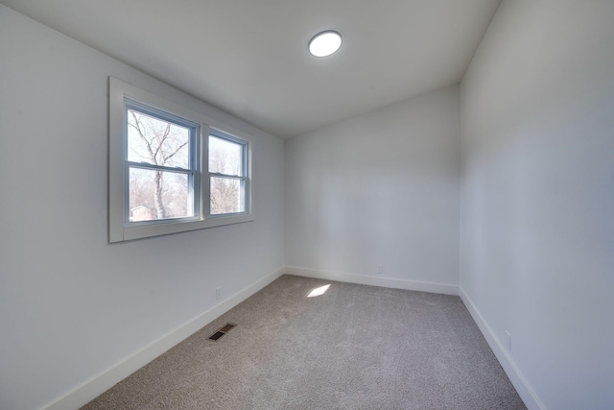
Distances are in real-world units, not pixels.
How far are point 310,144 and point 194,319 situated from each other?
2.84 m

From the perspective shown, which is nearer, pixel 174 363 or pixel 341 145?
pixel 174 363

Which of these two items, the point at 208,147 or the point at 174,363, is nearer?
the point at 174,363

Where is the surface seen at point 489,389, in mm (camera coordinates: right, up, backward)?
(1238, -1248, -1564)

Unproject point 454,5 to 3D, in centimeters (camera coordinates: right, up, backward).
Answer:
(109, 148, -171)

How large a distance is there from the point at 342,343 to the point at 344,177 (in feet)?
7.41

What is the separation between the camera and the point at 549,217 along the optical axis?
1276mm

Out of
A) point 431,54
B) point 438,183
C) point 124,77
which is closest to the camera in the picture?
point 124,77

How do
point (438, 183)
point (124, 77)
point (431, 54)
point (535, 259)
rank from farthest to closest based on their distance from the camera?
point (438, 183) > point (431, 54) > point (124, 77) > point (535, 259)

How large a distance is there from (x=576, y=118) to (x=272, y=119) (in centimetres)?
268

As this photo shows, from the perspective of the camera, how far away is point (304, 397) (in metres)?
1.51

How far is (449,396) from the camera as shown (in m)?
1.52

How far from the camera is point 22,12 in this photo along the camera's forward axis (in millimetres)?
1210

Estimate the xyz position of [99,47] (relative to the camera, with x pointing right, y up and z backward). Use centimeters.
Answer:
(-135, 102, -150)

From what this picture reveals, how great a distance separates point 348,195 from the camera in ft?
11.7

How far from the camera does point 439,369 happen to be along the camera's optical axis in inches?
69.2

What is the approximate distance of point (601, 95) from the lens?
37.0 inches

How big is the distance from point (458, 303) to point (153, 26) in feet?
12.7

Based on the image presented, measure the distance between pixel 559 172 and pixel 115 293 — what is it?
281cm

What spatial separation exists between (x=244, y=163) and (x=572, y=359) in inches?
126

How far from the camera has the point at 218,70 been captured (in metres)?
1.90

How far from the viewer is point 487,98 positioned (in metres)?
2.11
